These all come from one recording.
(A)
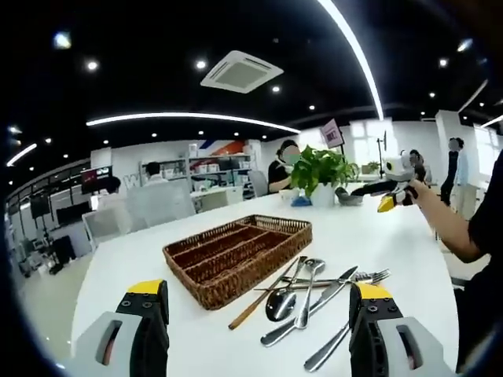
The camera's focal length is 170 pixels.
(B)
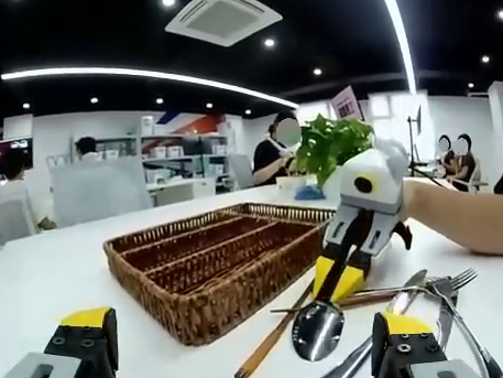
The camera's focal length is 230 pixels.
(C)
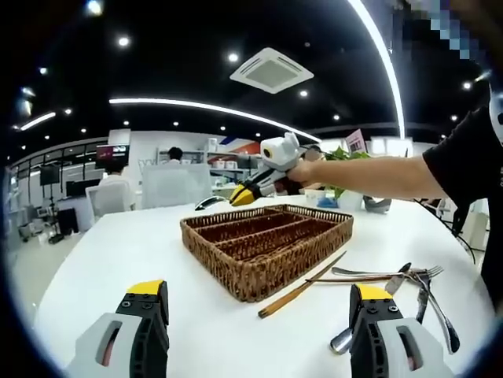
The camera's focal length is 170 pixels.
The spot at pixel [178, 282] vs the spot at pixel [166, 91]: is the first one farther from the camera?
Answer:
No.
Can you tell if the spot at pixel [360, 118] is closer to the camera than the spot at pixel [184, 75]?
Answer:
No.
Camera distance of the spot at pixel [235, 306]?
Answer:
158 millimetres.
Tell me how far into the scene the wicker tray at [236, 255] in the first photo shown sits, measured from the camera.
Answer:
360 millimetres.
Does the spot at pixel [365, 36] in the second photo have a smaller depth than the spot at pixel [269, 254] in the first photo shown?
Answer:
No.
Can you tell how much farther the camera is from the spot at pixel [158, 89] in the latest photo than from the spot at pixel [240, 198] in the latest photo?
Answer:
1748 millimetres.
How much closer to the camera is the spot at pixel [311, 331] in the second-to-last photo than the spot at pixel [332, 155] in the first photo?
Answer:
537 millimetres.
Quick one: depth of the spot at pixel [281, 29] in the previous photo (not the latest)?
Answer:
2490 millimetres.
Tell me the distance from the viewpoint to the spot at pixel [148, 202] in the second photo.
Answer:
978 millimetres.
